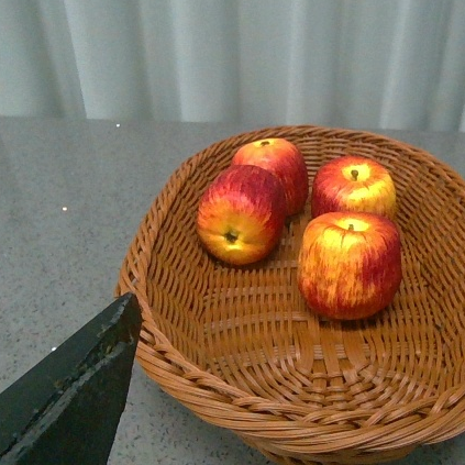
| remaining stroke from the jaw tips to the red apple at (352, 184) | 0.226 meters. |
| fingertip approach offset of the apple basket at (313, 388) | 0.085 meters. |
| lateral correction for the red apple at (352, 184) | Right. |
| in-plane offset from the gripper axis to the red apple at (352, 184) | 0.049 meters right, 0.085 meters down. |
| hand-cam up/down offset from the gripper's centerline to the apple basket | 0.142 meters down. |
